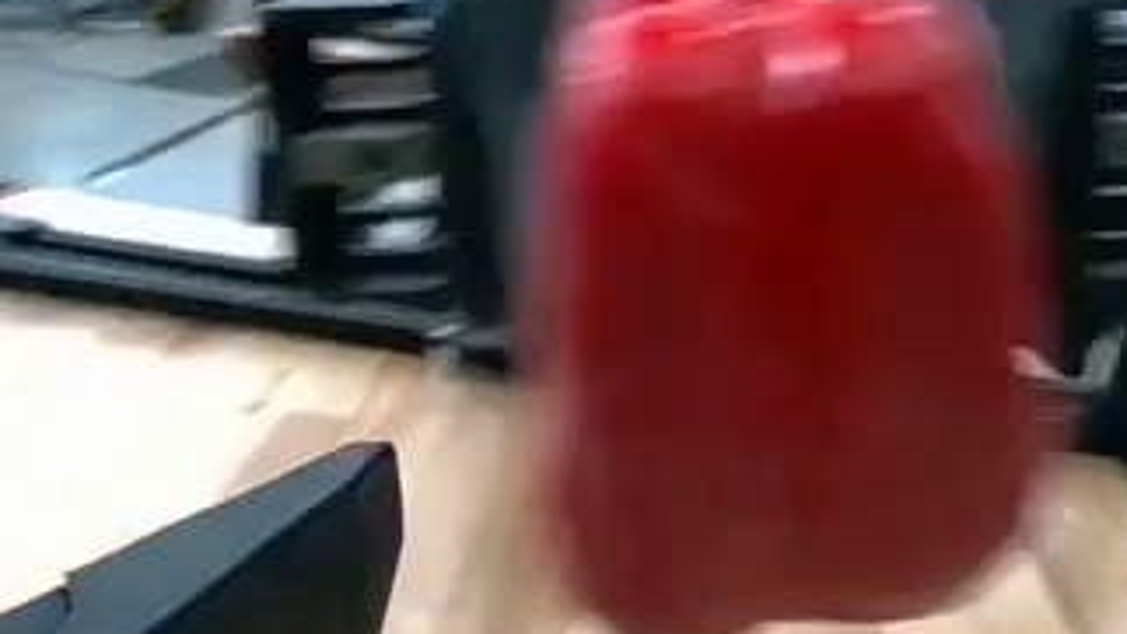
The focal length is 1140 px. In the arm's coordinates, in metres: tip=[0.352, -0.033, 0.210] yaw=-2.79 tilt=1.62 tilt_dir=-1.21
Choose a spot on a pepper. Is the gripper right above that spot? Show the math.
Pepper: at (799, 267)
Spot straight below the gripper: (839, 504)
Gap right in the picture: about -0.008 m
Gap up in the picture: about 0.003 m
Picture right, in the arm's axes = (cos(yaw), sin(yaw)) = (cos(-2.79), sin(-2.79)) = (-0.939, -0.344)
Picture up, in the arm's axes = (-sin(yaw), cos(yaw)) = (0.344, -0.939)
Move = gap right * picture right + gap up * picture up = -0.008 * (-0.939, -0.344) + 0.003 * (0.344, -0.939) = (0.009, 0.000) m
Target = tip + move = (0.352, -0.033) + (0.009, 0.000) = (0.361, -0.033) m
Distance to move = sqrt(0.009^2 + 0.000^2) = 0.009 m
Lined up (within 0.02 m)? 0.009 < 0.02, so yes
